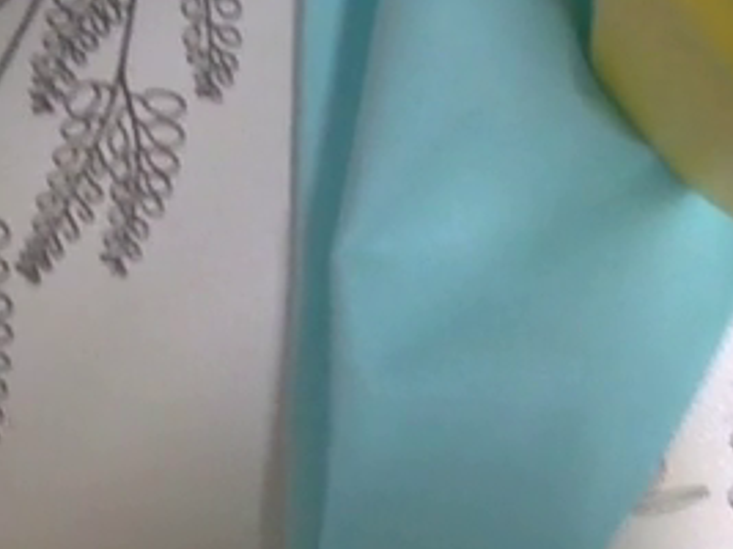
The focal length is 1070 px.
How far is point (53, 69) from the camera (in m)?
0.083
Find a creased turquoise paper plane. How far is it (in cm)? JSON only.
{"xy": [517, 292], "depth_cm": 8.9}
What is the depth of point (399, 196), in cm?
8.7
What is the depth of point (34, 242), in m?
0.086
